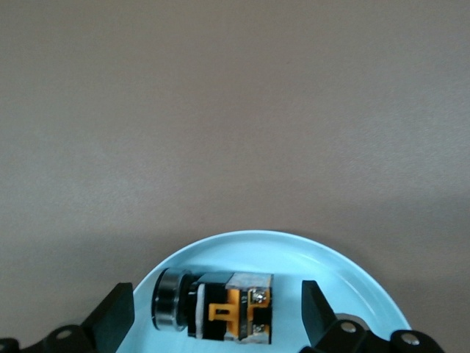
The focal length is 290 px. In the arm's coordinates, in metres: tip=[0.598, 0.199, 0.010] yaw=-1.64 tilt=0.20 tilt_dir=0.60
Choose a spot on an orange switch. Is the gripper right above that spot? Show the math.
Orange switch: pixel (217, 308)
Spot straight below the gripper: (219, 287)
Error right in the image ≈ 0.003 m
Error up in the image ≈ -0.005 m
Image right, in the arm's axes = (cos(yaw), sin(yaw)) = (cos(-1.64), sin(-1.64)) = (-0.069, -0.998)
Image up, in the arm's axes = (-sin(yaw), cos(yaw)) = (0.998, -0.069)
Move = error right * image right + error up * image up = 0.003 * (-0.069, -0.998) + (-0.005) * (0.998, -0.069) = (-0.005, -0.003) m
Goal = tip + move = (0.598, 0.199) + (-0.005, -0.003) = (0.593, 0.196) m
Length of the move = sqrt((-0.005)^2 + (-0.003)^2) = 0.006 m
Lined up (within 0.02 m)? 0.006 < 0.02, so yes
